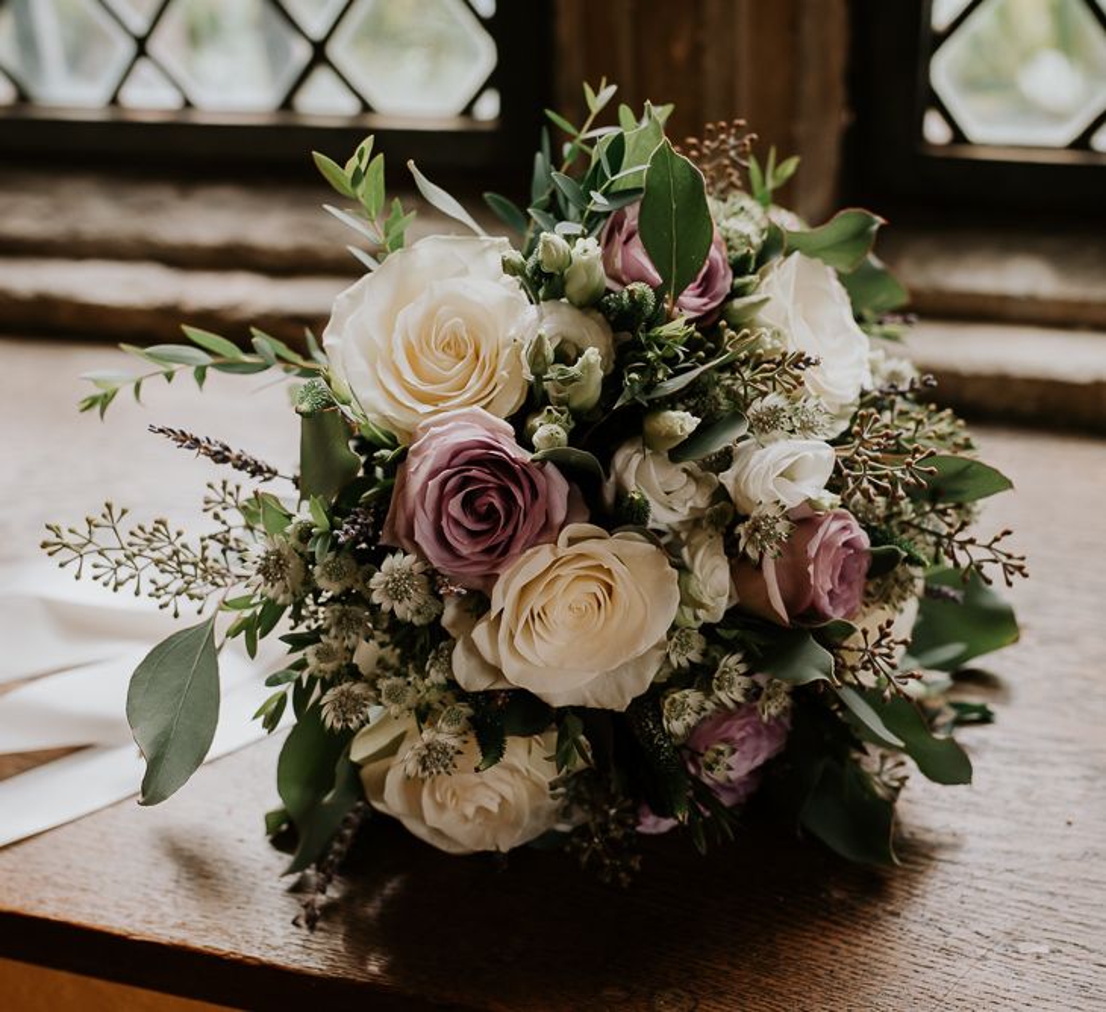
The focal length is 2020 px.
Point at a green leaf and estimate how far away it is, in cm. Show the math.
Pixel: (174, 708)
Endpoints: (156, 803), (193, 626)
Size in the image = sqrt((193 - 156)^2 + (803 - 626)^2) = 181 px
Physical size: about 7.1 cm
Distance from the camera = focal length * physical size / size in the image = 2020 * 7.1 / 181 = 79.2 cm
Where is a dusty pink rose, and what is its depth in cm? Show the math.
Pixel: (474, 499)
Endpoints: (396, 484), (582, 517)
Size in the image = sqrt((582 - 396)^2 + (517 - 484)^2) = 189 px
Physical size: about 6.9 cm
Distance from the camera = focal length * physical size / size in the image = 2020 * 6.9 / 189 = 73.7 cm
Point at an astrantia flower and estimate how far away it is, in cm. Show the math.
Pixel: (402, 587)
Endpoints: (390, 555), (414, 617)
Size in the image = sqrt((414 - 390)^2 + (617 - 555)^2) = 66 px
Physical size: about 2.5 cm
Distance from the camera = focal length * physical size / size in the image = 2020 * 2.5 / 66 = 76.5 cm
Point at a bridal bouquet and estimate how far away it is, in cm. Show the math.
Pixel: (582, 518)
Endpoints: (67, 564), (999, 473)
Size in the image = sqrt((999 - 67)^2 + (564 - 473)^2) = 936 px
Physical size: about 36.1 cm
Distance from the camera = focal length * physical size / size in the image = 2020 * 36.1 / 936 = 77.9 cm
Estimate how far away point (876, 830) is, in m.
0.82
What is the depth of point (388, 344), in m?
0.76
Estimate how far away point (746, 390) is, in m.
0.77
